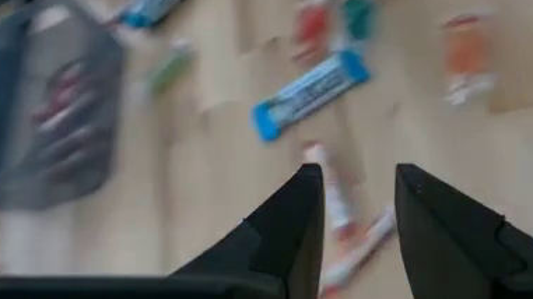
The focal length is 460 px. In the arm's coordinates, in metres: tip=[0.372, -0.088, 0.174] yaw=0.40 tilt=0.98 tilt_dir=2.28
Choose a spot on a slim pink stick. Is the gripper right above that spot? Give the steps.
Slim pink stick: pixel (336, 214)
Spot straight below the gripper: (474, 297)
Offset right in the image ≈ -0.074 m
Offset up in the image ≈ 0.053 m
Image right, in the arm's axes = (cos(yaw), sin(yaw)) = (cos(0.40), sin(0.40)) = (0.921, 0.389)
Image up, in the arm's axes = (-sin(yaw), cos(yaw)) = (-0.389, 0.921)
Move = offset right × image right + offset up × image up = -0.074 × (0.921, 0.389) + 0.053 × (-0.389, 0.921) = (-0.089, 0.020) m
New position = tip + move = (0.372, -0.088) + (-0.089, 0.020) = (0.283, -0.068) m
Distance to move = √((-0.089)² + 0.020²) = 0.091 m
Lined up (within 0.02 m)? 0.091 ≥ 0.02, so no
